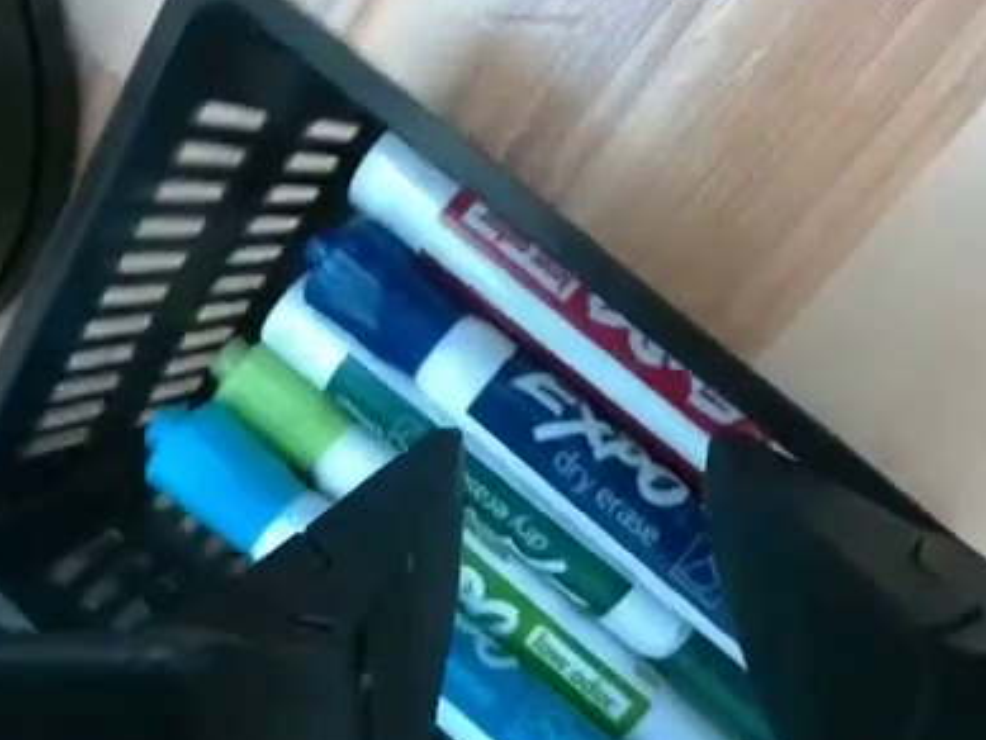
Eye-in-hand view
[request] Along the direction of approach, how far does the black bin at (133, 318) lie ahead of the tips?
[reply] 33 millimetres
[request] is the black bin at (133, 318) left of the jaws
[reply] yes
